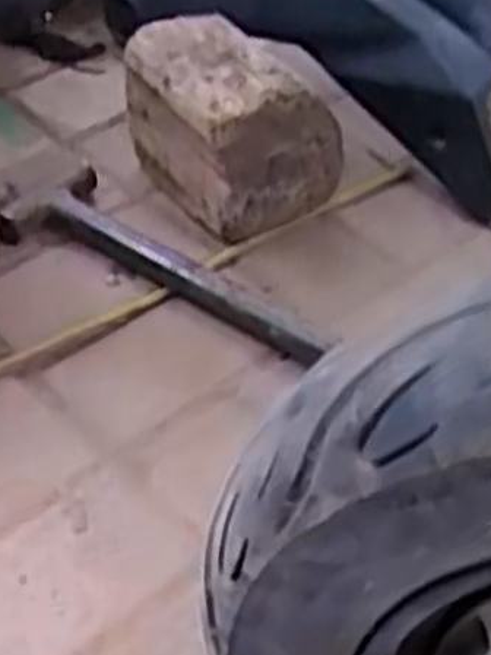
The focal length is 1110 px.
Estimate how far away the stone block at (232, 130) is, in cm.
85.4
